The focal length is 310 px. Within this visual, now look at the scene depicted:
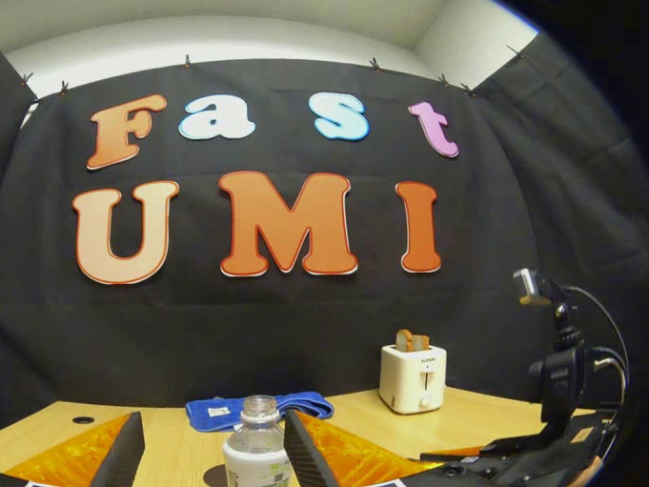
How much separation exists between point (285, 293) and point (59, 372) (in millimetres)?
657

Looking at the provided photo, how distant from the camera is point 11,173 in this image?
581mm

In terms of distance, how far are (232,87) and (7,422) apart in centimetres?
144.6

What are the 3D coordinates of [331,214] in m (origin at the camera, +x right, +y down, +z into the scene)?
(0.021, -0.088, 0.834)

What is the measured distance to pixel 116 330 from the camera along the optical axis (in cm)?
57.8

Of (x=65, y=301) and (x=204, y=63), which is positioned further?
(x=204, y=63)

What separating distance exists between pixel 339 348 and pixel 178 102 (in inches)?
39.67

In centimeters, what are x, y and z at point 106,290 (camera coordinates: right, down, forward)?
(-52.5, 12.0, 59.4)

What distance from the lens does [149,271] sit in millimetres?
639

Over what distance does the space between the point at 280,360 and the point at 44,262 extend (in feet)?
2.359

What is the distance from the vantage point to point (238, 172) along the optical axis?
2.586ft

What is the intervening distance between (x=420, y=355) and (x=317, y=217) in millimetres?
467

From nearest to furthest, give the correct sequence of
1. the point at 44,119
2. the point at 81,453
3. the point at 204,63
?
1. the point at 81,453
2. the point at 44,119
3. the point at 204,63

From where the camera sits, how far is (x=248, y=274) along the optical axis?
71.3 cm

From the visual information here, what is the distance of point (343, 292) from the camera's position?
2.625 ft

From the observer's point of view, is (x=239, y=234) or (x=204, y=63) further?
(x=204, y=63)

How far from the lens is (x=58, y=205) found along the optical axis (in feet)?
2.052

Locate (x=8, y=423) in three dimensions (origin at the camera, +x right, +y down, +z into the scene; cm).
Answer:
(-80.7, 55.4, 33.2)

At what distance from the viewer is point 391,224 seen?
0.897 metres

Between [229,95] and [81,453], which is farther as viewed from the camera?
[229,95]

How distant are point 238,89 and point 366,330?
3.185 ft

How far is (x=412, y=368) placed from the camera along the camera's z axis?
2.061ft

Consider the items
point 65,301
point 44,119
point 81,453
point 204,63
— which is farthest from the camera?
point 204,63
